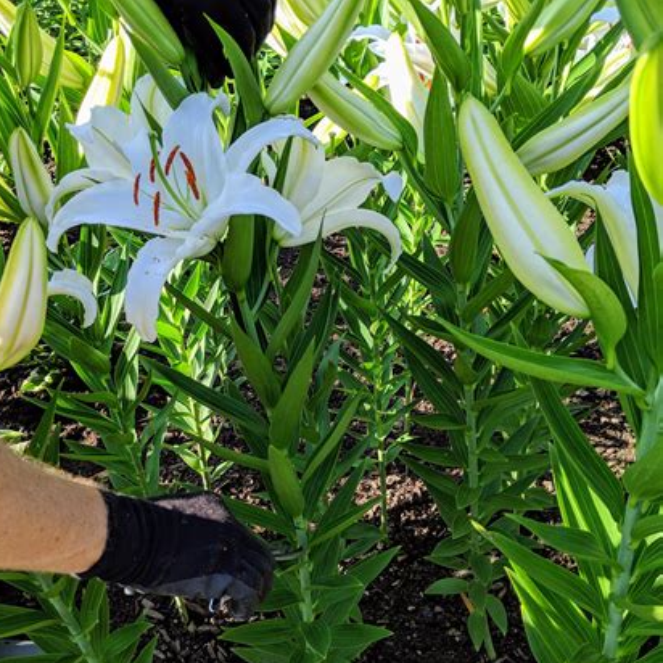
Q1. To grasp the unopened lily bud at pixel (518, 211), what opening width is needed? I need it in millimeters. Roughly is fine.
A1. 37 mm

Q2. Give the true size of the unopened lily bud at pixel (518, 211) along its longest axis. I need it in millimeters. Roughly is fine.
A2. 140 mm

Q3. So how far away from us is the green plant stalk at pixel (620, 588) in this picture? I need it in millimeters. Roughly is fine.
A3. 968 mm

